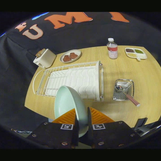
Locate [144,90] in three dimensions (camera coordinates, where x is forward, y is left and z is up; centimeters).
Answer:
(27.1, -33.2, -5.6)

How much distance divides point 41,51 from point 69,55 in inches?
10.60

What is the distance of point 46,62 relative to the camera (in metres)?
0.57

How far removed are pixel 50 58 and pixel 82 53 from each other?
30.2 centimetres

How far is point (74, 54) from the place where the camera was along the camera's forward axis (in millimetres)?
568

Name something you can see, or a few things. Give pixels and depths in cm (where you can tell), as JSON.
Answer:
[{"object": "bottle", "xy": [112, 49], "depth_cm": 34.9}, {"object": "divided tray", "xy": [136, 53], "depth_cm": 37.2}, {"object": "wooden worktop", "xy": [150, 75]}, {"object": "small metal basket", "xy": [124, 87]}, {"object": "spoon", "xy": [130, 98]}, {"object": "white toaster", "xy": [45, 58], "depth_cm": 55.9}]

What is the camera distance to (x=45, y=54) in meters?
0.55

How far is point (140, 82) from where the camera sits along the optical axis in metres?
0.30

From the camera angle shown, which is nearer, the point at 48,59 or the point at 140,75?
the point at 140,75

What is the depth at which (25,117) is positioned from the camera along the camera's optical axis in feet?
2.44

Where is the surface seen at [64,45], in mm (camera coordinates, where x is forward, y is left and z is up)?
(646, 160, 400)

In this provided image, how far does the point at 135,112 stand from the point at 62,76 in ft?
1.70

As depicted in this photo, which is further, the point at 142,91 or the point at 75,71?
the point at 75,71

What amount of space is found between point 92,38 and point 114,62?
0.32 meters

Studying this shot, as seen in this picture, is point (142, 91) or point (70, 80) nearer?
point (142, 91)

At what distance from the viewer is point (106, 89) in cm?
36.0

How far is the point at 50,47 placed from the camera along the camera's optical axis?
68.3 centimetres

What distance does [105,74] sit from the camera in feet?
1.33
